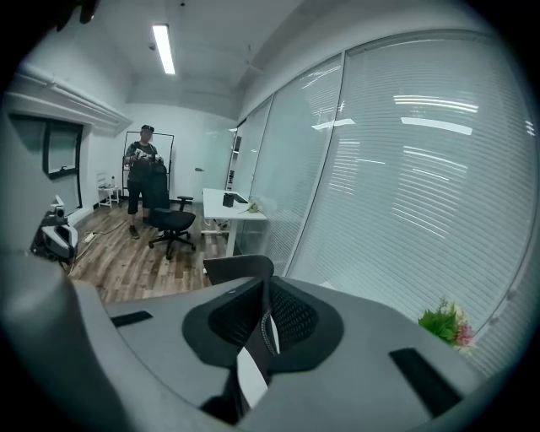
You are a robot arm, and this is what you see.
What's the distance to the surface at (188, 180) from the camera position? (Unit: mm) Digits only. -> 3206
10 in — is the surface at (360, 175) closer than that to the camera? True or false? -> False
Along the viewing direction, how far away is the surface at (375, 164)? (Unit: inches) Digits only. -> 20.7
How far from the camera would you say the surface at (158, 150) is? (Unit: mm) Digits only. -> 2466
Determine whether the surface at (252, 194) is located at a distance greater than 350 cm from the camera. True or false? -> False
